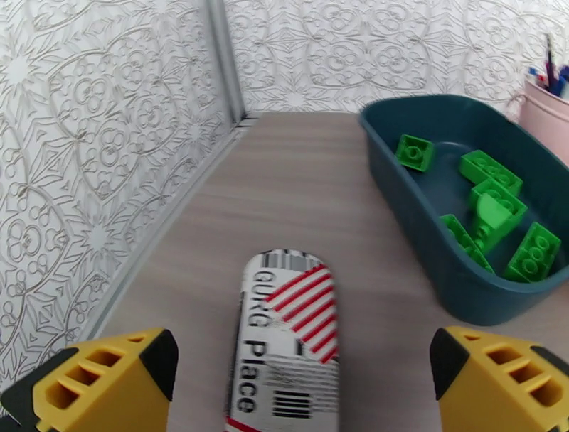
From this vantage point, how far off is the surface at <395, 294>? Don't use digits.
Twenty centimetres
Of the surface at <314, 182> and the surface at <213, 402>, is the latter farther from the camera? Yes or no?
No
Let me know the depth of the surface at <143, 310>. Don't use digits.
Twenty-one centimetres
